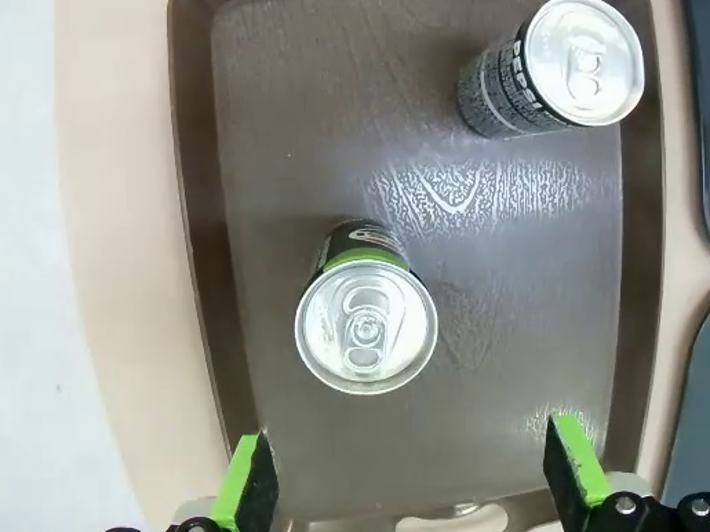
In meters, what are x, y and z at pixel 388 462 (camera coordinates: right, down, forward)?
(0.022, 0.135, 0.322)

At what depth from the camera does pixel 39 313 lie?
0.956ft

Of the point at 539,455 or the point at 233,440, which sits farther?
the point at 539,455

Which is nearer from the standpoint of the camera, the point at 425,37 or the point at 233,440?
the point at 425,37

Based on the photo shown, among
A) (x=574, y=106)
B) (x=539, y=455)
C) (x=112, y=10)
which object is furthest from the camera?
(x=539, y=455)

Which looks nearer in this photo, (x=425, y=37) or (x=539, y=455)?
(x=425, y=37)

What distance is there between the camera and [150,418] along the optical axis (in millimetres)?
310

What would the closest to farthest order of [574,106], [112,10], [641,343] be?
[574,106] < [112,10] < [641,343]

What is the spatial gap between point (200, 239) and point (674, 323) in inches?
12.96

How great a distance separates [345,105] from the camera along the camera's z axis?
271 mm

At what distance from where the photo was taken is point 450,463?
1.067 ft

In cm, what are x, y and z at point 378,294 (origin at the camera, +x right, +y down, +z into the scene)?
(0.8, 1.0, 17.6)

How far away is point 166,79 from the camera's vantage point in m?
0.265

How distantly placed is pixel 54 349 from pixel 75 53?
0.194 metres

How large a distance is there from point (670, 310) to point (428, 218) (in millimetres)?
198

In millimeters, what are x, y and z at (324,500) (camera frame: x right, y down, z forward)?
(-24, 167, 327)

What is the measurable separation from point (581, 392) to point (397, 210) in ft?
0.603

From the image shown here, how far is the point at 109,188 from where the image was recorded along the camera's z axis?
27.6 cm

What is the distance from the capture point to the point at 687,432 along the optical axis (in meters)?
0.334

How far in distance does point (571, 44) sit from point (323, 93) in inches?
5.78

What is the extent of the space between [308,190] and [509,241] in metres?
0.124

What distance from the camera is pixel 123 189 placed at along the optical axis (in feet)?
0.909

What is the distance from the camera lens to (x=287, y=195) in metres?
0.281
